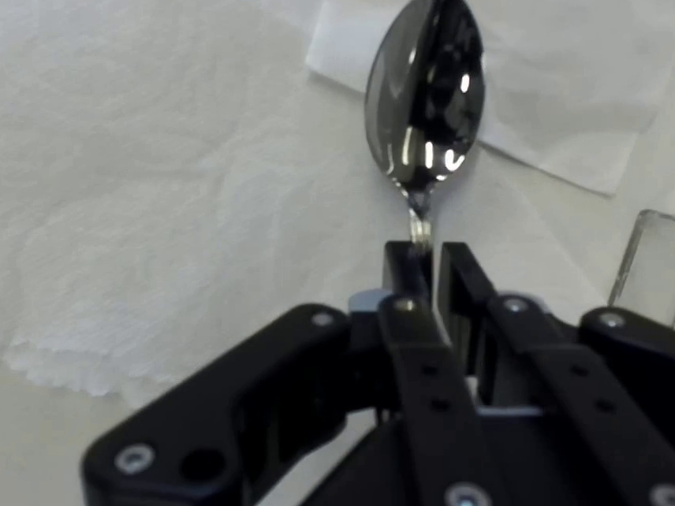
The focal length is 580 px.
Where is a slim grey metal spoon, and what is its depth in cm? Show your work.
Position in the image: (423, 97)
Opposite edges: (364, 108), (480, 121)
Size in the image = sqrt((480 - 364)**2 + (121 - 108)**2) = 117 px
Actual size ~ 3.4 cm
Distance = focal length * actual size / size in the image = 580 * 3.4 / 117 = 16.9 cm
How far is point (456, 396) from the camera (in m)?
0.091
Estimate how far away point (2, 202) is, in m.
0.155
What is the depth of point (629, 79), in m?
0.196
